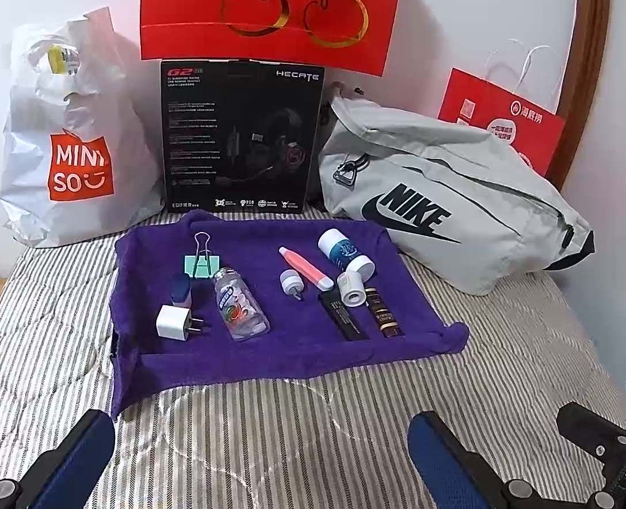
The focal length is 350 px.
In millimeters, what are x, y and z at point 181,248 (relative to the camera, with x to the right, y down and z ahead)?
(-162, -10, 418)

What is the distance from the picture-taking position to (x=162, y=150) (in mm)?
465

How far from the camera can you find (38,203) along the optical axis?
1.156 feet

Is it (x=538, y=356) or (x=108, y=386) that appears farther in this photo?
(x=538, y=356)

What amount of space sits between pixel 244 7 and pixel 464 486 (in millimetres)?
459

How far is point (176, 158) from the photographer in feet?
1.48

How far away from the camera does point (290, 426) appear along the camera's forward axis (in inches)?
11.00

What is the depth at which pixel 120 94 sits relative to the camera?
0.33m

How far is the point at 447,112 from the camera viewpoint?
1.814ft

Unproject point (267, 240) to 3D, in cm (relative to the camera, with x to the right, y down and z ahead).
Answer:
(-5.8, -1.9, 45.9)

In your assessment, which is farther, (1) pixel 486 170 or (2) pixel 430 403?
(1) pixel 486 170

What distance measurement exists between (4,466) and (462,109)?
2.427 feet

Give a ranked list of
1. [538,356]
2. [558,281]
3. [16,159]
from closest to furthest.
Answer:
[16,159] < [538,356] < [558,281]

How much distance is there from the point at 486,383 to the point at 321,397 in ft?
0.65

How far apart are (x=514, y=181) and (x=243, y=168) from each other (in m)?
0.37

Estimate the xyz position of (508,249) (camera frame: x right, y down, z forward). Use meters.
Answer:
(0.255, -0.016, 0.412)

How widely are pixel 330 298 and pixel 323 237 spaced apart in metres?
0.10

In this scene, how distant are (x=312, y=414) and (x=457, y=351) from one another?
19.3 centimetres

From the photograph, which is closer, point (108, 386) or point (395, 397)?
point (108, 386)

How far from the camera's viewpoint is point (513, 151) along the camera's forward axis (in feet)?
1.39

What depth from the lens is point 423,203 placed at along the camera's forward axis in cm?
45.4

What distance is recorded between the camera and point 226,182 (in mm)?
493

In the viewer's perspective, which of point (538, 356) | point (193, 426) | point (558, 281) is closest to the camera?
point (193, 426)
